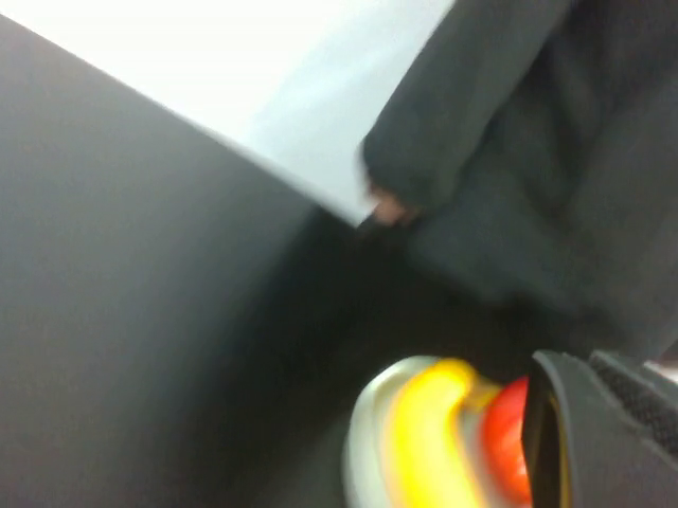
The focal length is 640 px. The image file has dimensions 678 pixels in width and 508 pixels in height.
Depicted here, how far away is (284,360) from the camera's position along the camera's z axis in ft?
1.255

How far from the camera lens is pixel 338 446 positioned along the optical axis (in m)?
0.358

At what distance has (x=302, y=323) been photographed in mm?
427

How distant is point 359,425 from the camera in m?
0.367
